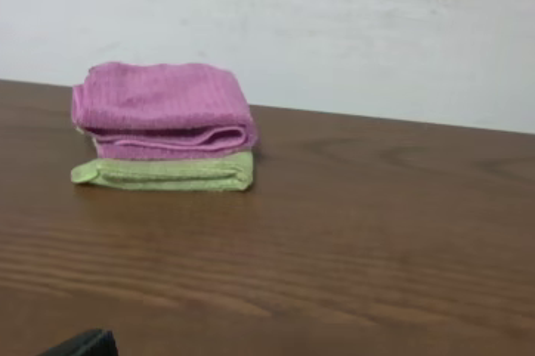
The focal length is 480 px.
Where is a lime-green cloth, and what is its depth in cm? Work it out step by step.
Pixel: (212, 173)
Edges: (73, 170), (251, 170)
Size in the image = 251 - 73 = 178 px
Physical size: about 15.7 cm
Depth = focal length * physical size / size in the image = 480 * 15.7 / 178 = 42.3 cm
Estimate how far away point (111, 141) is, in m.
0.424
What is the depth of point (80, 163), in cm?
46.2
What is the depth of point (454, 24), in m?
0.582
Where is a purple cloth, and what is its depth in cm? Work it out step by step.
Pixel: (160, 113)
Edges: (71, 110), (249, 110)
Size in the image = 249 - 71 = 178 px
Physical size: about 15.2 cm
Depth = focal length * physical size / size in the image = 480 * 15.2 / 178 = 41.0 cm
